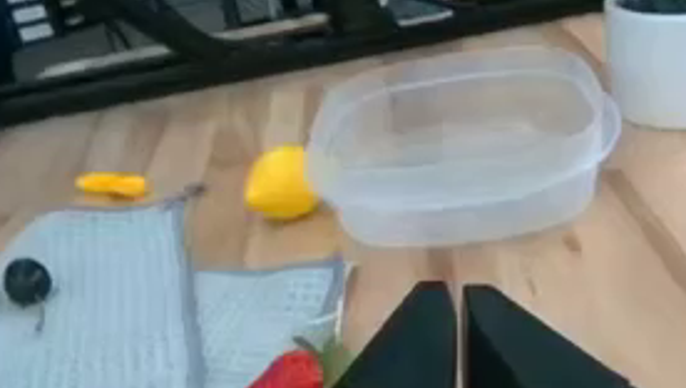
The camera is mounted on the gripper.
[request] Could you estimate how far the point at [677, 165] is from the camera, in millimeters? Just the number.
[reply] 445
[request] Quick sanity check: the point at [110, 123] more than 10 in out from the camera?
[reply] yep
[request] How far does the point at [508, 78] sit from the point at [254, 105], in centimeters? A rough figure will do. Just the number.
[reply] 24
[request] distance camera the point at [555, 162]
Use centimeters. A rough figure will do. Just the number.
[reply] 39
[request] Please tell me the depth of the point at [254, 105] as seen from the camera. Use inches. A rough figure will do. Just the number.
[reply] 27
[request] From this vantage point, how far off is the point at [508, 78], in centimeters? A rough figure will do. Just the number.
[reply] 51
